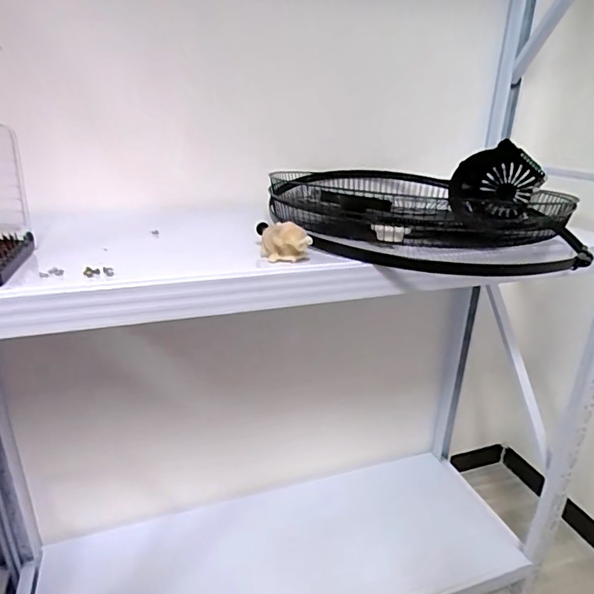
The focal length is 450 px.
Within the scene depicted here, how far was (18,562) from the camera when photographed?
3.396 feet

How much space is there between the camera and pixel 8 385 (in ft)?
2.987

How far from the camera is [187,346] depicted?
102.8 cm

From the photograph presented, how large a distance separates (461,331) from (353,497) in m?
0.541

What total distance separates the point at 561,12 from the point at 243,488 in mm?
1361

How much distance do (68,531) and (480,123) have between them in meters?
1.431

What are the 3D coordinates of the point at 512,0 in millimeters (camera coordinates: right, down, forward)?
(483, -665, 1009)

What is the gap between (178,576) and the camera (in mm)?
1063

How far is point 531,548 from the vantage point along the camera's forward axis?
1.075m

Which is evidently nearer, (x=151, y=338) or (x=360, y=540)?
(x=151, y=338)

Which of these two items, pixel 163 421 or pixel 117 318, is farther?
pixel 163 421

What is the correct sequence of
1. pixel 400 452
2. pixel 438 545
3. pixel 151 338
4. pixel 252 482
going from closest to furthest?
pixel 151 338, pixel 438 545, pixel 252 482, pixel 400 452

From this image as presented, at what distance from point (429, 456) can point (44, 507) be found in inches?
41.08

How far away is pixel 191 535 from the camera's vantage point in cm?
111.6

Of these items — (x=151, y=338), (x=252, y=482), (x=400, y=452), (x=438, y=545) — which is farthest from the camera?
(x=400, y=452)

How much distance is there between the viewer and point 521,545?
43.41 inches

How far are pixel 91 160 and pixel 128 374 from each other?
573 mm

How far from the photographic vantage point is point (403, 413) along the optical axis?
1.326m

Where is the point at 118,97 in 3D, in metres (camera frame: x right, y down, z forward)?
(-0.358, -0.400, 0.901)

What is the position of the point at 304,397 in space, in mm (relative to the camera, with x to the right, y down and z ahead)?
(21, 273, 1226)

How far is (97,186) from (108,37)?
0.673 meters

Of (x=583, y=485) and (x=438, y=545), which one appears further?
(x=583, y=485)

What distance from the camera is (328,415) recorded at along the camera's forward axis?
1.276m
